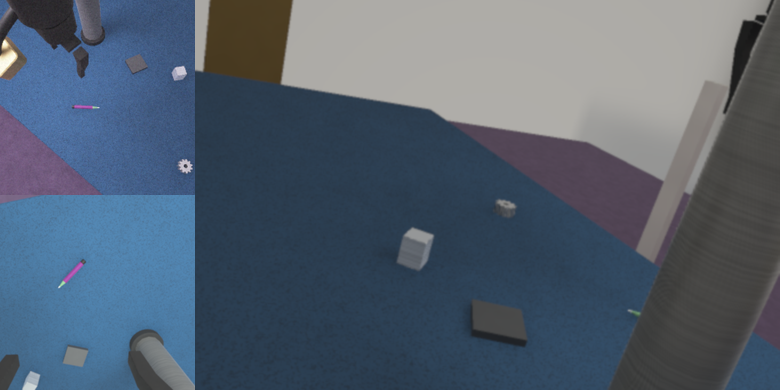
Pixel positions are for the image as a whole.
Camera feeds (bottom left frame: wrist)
(1) Estimate the camera's range to point (49, 348).
Solution: 423 mm
(2) How far from the block at (31, 381) is the pen at (73, 272)?
Solution: 315 mm
(3) Depth estimate for the tile at (75, 355), please.
Solution: 430 mm
(4) Could you estimate how far the block at (31, 381) is from the camera?
Solution: 413 mm
